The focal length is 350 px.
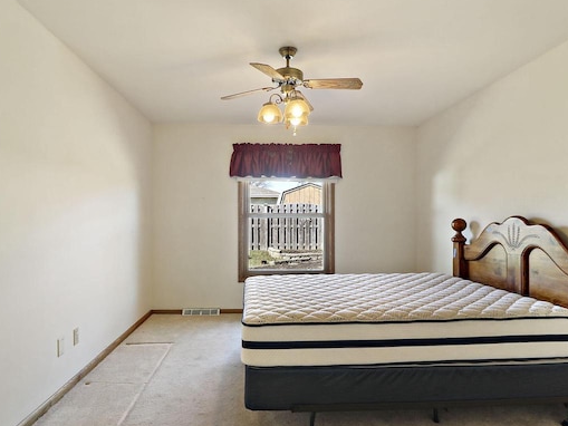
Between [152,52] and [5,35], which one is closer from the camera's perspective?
[5,35]

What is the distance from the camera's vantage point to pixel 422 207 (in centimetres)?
453

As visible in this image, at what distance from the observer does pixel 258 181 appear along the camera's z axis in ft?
15.2

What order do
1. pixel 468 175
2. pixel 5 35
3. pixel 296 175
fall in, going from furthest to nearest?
pixel 296 175
pixel 468 175
pixel 5 35

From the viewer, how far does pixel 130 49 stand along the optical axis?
254 cm

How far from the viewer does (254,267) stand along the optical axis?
467 cm

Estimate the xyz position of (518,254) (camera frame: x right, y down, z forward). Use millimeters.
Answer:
(1792, 322, 2734)

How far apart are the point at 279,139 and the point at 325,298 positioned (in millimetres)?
2565

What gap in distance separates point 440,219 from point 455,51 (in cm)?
203

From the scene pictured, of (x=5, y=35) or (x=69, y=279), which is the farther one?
(x=69, y=279)

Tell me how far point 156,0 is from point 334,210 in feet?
10.4

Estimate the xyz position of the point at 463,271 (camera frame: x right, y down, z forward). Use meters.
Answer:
(1.76, 0.58, 3.48)

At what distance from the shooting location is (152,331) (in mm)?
3708

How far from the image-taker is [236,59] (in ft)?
8.85

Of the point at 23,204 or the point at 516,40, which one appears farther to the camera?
the point at 516,40

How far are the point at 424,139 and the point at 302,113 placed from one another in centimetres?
261

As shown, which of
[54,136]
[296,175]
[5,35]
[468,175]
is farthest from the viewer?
[296,175]

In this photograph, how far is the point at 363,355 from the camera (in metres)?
1.95

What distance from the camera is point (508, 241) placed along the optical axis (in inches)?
112

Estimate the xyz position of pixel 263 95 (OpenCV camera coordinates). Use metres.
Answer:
(-0.20, -1.14, 3.46)

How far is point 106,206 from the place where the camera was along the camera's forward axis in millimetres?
3140

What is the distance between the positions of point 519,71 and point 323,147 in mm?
2167

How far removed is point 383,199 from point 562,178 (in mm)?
2258
